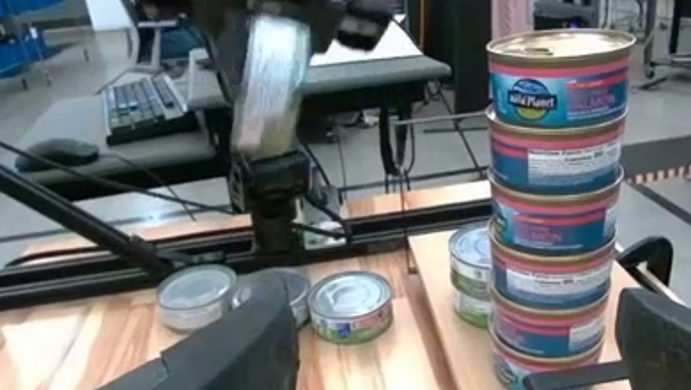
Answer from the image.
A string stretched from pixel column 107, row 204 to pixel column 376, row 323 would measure 62.4 cm.
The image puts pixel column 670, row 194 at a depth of 256.5 cm.
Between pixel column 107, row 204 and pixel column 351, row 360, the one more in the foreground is pixel column 351, row 360.
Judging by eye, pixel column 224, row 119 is 100.2 cm from the camera.
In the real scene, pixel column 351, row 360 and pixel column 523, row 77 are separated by 33.6 cm, point to point.
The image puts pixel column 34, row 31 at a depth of 542.4 cm.
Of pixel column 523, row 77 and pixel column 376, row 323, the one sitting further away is pixel column 376, row 323.
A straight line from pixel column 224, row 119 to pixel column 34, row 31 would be 526.1 cm long.
